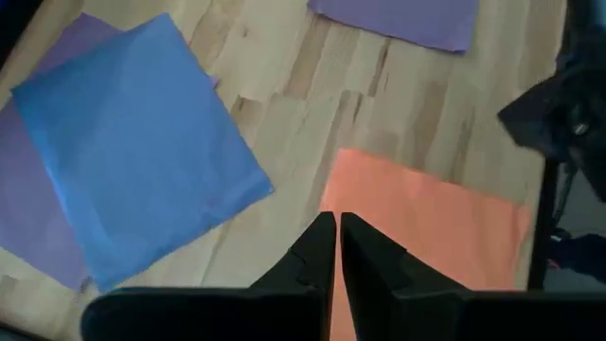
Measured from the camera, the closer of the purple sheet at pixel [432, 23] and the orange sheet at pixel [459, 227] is the orange sheet.
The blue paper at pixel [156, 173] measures 23.1 cm across.
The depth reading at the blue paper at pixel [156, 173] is 38.3 cm.
